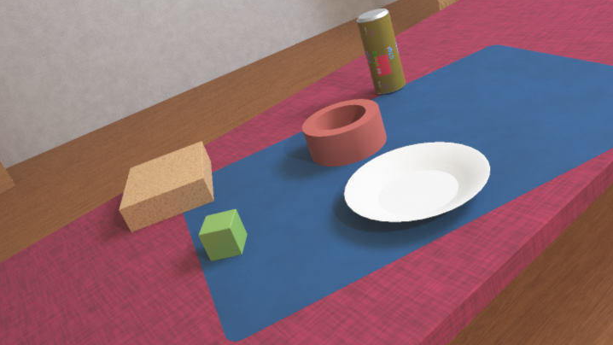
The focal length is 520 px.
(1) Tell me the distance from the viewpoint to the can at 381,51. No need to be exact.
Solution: 85 centimeters
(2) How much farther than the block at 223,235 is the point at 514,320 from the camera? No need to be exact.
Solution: 59 centimeters
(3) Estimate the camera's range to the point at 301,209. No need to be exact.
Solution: 65 centimeters
